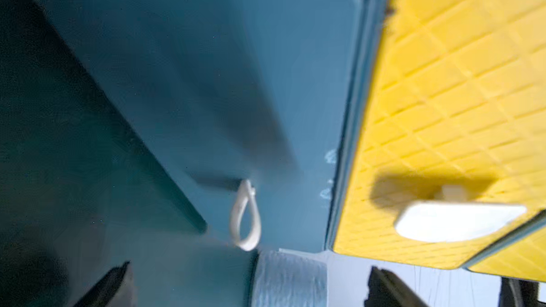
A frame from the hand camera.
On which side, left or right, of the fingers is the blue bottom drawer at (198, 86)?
My answer: left.
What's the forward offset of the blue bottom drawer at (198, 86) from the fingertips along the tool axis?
1 centimeter from the fingertips.
